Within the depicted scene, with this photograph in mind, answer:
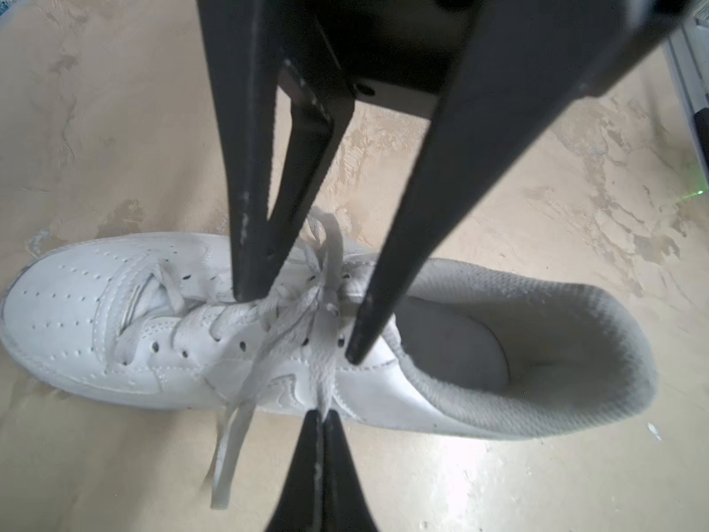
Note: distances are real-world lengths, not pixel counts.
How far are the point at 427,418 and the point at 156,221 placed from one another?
212 millimetres

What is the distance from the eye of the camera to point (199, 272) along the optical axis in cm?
13.7

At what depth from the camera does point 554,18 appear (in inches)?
1.69

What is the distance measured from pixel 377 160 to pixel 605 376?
0.211 meters

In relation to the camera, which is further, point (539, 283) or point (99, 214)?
point (99, 214)

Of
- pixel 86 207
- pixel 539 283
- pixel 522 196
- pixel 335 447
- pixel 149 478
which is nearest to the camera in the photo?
pixel 335 447

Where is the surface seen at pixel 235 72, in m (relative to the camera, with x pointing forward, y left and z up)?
(0.061, 0.026, 0.039)

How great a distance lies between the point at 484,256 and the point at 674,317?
167 millimetres

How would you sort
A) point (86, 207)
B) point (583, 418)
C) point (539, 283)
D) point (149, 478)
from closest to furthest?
1. point (583, 418)
2. point (539, 283)
3. point (149, 478)
4. point (86, 207)

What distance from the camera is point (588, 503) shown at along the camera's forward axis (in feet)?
0.695

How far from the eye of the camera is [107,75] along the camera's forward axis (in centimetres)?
23.7

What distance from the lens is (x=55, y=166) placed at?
200mm

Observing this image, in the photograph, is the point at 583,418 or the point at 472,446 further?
the point at 472,446

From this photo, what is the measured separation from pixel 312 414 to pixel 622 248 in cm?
33.1

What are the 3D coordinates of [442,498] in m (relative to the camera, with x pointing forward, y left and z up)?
(0.191, -0.052, -0.132)

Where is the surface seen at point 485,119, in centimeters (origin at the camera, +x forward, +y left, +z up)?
(4.9, -2.1, 2.2)

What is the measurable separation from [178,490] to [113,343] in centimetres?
9.6

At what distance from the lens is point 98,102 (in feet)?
0.741

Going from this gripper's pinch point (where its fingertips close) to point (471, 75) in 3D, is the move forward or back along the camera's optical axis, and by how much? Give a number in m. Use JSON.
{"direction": "back", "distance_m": 0.047}

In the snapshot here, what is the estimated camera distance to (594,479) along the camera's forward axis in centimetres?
21.8

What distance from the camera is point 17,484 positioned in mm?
142

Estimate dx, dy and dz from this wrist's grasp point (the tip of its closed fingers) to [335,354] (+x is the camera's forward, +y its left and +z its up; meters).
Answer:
(0.002, -0.004, 0.021)

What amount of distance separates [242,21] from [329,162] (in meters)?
0.054

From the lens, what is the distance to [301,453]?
0.244 feet

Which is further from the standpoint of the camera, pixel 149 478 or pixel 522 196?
pixel 522 196

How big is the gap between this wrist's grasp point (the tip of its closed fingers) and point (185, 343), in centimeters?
6.2

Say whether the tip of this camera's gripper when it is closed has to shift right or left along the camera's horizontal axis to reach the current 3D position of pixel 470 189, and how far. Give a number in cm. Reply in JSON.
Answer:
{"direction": "right", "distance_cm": 3.1}
